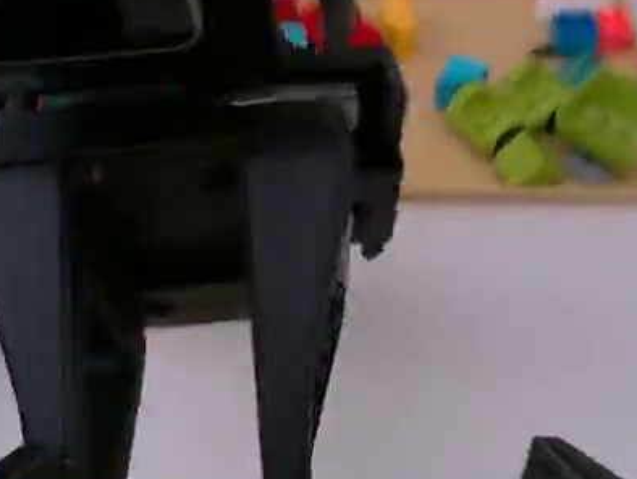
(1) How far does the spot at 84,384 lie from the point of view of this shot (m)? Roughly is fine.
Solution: 0.11
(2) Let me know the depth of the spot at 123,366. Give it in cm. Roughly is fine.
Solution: 14
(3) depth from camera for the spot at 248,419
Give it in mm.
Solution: 382
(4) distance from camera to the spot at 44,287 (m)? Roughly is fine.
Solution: 0.11
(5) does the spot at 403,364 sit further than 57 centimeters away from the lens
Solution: nope
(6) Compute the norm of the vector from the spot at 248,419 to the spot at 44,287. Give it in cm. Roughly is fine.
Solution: 29
